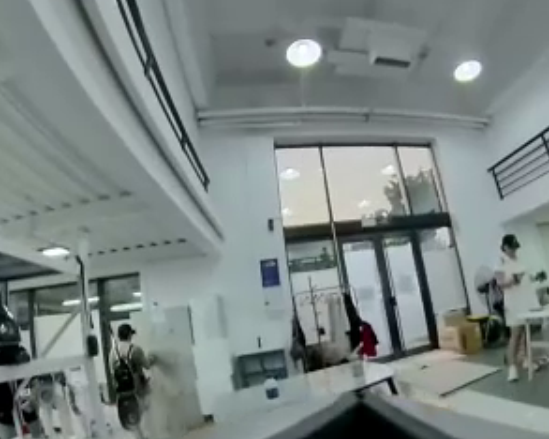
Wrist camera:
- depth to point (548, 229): 4.46 m.
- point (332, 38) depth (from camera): 4.50 m.
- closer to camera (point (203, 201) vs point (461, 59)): Point (203, 201).
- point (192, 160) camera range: 4.27 m.
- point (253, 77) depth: 5.40 m.
